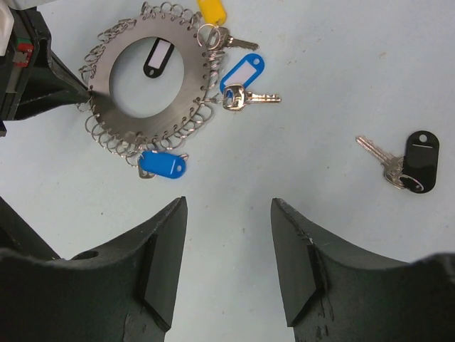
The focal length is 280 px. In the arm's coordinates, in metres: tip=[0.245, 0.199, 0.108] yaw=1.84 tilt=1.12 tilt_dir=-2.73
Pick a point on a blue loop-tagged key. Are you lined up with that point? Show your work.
Blue loop-tagged key: pixel (168, 165)
Spot straight below the gripper: (260, 215)
Error right in the image ≈ -0.084 m
Error up in the image ≈ 0.046 m
Image right, in the arm's axes = (cos(yaw), sin(yaw)) = (cos(1.84), sin(1.84)) = (-0.266, 0.964)
Image up, in the arm's axes = (-sin(yaw), cos(yaw)) = (-0.964, -0.266)
Move = error right · image right + error up · image up = -0.084 · (-0.266, 0.964) + 0.046 · (-0.964, -0.266) = (-0.022, -0.093) m
New position = tip + move = (0.245, 0.199) + (-0.022, -0.093) = (0.223, 0.106) m
Length of the move = √((-0.022)² + (-0.093)²) = 0.096 m
Lined up (within 0.02 m)? 0.096 ≥ 0.02, so no
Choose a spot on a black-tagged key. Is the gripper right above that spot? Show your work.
Black-tagged key: pixel (417, 177)
Spot straight below the gripper: (260, 215)
Error right in the image ≈ 0.121 m
Error up in the image ≈ 0.025 m
Image right, in the arm's axes = (cos(yaw), sin(yaw)) = (cos(1.84), sin(1.84)) = (-0.266, 0.964)
Image up, in the arm's axes = (-sin(yaw), cos(yaw)) = (-0.964, -0.266)
Move = error right · image right + error up · image up = 0.121 · (-0.266, 0.964) + 0.025 · (-0.964, -0.266) = (-0.056, 0.110) m
New position = tip + move = (0.245, 0.199) + (-0.056, 0.110) = (0.189, 0.309) m
Length of the move = √((-0.056)² + 0.110²) = 0.123 m
Lined up (within 0.02 m)? 0.123 ≥ 0.02, so no
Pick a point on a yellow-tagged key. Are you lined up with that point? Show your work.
Yellow-tagged key: pixel (214, 13)
Spot straight below the gripper: (260, 215)
Error right in the image ≈ -0.038 m
Error up in the image ≈ 0.197 m
Image right, in the arm's axes = (cos(yaw), sin(yaw)) = (cos(1.84), sin(1.84)) = (-0.266, 0.964)
Image up, in the arm's axes = (-sin(yaw), cos(yaw)) = (-0.964, -0.266)
Move = error right · image right + error up · image up = -0.038 · (-0.266, 0.964) + 0.197 · (-0.964, -0.266) = (-0.180, -0.089) m
New position = tip + move = (0.245, 0.199) + (-0.180, -0.089) = (0.065, 0.110) m
Length of the move = √((-0.180)² + (-0.089)²) = 0.201 m
Lined up (within 0.02 m)? 0.201 ≥ 0.02, so no
